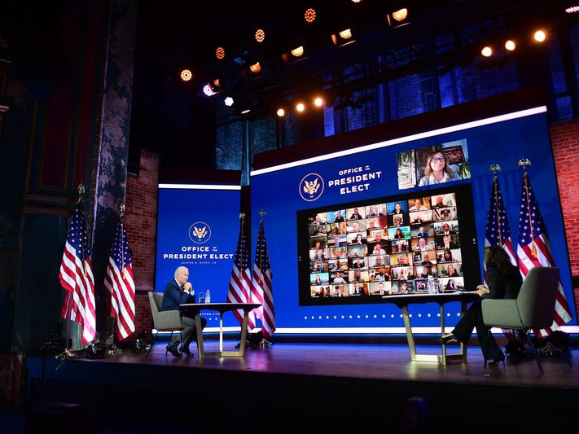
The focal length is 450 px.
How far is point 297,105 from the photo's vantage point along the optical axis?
981cm

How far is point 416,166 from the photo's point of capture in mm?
7903

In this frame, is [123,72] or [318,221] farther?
[318,221]

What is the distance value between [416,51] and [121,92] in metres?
7.04

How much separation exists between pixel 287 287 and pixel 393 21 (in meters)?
5.15

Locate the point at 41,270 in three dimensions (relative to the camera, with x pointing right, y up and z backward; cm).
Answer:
(-347, -75, -636)

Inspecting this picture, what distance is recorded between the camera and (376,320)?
782cm

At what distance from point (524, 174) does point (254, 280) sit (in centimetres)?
459

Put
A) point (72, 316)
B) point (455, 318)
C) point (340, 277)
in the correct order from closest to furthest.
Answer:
point (72, 316) < point (455, 318) < point (340, 277)

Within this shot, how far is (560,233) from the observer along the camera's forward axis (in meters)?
6.58

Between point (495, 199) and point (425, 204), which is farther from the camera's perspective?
point (425, 204)

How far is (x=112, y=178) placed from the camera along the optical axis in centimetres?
708

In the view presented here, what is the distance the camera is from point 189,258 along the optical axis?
31.8ft

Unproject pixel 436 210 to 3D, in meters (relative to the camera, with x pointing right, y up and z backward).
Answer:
(2.48, 0.11, -7.50)

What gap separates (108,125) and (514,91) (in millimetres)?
6538

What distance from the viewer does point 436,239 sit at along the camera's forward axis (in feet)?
24.4

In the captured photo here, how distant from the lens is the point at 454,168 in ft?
24.7

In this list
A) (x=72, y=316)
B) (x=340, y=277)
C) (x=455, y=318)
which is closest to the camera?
(x=72, y=316)

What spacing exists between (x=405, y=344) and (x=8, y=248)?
610 cm

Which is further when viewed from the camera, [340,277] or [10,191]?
[340,277]

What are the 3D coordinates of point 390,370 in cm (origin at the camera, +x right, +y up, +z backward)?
(84, -128, -371)

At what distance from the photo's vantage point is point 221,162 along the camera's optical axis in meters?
12.7

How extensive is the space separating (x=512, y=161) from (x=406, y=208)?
182cm
